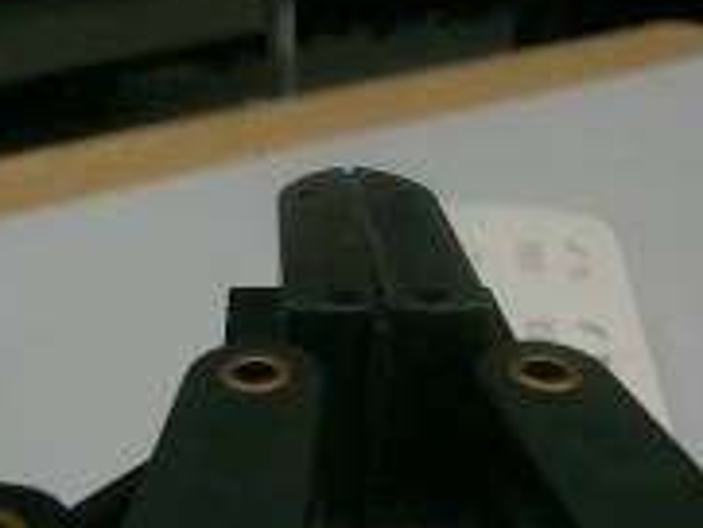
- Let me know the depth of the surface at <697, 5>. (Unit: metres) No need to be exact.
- 1.17 m.
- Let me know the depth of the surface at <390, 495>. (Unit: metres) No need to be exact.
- 0.09 m.
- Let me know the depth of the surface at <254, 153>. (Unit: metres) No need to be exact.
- 0.44 m.
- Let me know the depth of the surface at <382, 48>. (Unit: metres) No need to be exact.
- 2.60 m.
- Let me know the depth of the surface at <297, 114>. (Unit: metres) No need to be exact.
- 0.49 m.
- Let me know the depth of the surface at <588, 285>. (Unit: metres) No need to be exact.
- 0.26 m.
